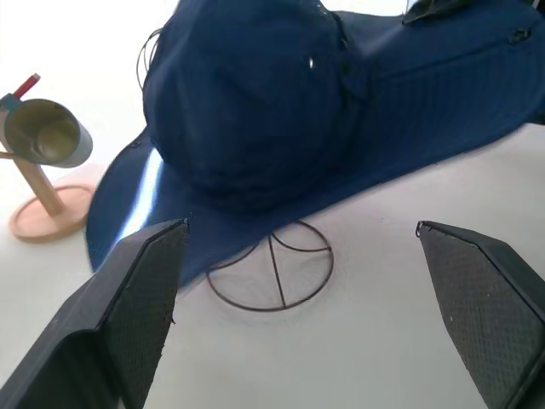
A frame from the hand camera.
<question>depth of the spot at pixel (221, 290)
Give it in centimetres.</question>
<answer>about 39.9 centimetres</answer>
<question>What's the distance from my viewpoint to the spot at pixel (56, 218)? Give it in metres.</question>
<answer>about 0.526 metres</answer>
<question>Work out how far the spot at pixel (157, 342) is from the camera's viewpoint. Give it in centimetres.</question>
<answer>about 7.7 centimetres</answer>
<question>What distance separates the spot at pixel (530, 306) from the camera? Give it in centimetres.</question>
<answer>about 6.1 centimetres</answer>
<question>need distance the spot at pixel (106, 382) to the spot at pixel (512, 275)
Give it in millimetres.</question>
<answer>about 81 millimetres</answer>
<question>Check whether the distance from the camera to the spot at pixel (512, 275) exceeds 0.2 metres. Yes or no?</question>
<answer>no</answer>
